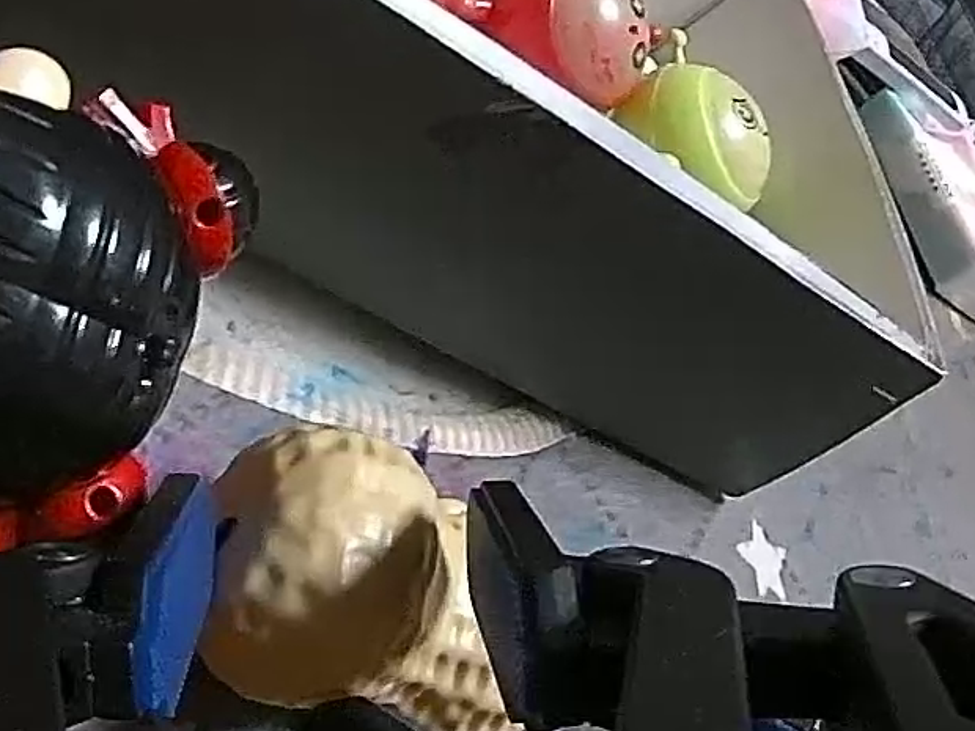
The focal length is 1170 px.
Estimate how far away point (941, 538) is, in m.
0.39
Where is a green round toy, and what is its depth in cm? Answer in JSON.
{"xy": [714, 142], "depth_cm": 30.5}
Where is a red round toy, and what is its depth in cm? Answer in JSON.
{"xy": [557, 16], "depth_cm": 29.4}
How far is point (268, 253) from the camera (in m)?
0.23
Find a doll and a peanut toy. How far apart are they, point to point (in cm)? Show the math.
Doll: pixel (22, 283), depth ~ 14.0 cm
Peanut toy: pixel (321, 519), depth ~ 15.3 cm
Offset in the image plane ~ 4.8 cm
Depth offset = 15.3 - 14.0 = 1.3 cm
Straight-line distance = sqrt(offset in the image plane**2 + depth offset**2) = sqrt(4.8**2 + 1.3**2) = 5.0 cm
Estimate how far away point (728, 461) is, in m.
0.29
